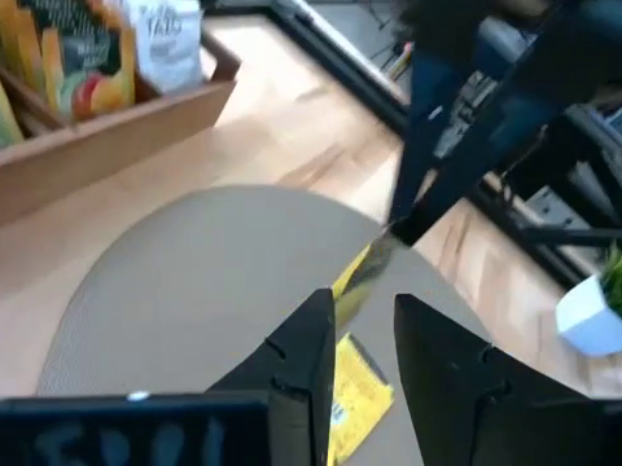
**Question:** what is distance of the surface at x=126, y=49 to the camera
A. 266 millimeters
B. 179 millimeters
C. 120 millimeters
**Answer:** A.

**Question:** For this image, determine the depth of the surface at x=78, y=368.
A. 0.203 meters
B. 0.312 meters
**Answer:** A.

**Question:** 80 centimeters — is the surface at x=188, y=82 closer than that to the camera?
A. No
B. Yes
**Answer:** B.

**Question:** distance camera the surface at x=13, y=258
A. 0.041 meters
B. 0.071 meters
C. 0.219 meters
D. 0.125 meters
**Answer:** C.

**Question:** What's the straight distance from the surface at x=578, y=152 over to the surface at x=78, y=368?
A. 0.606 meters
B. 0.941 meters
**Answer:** B.

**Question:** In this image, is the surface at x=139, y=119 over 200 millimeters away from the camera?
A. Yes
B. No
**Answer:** A.

